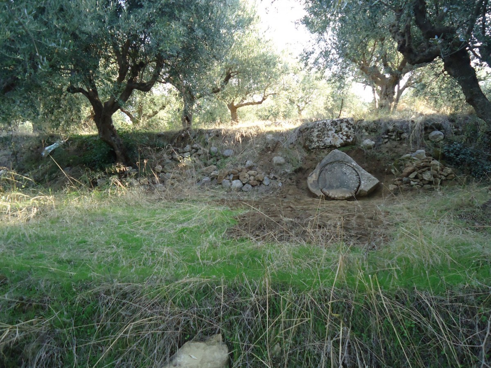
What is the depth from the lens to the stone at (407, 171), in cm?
824.2
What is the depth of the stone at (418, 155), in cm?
868.0
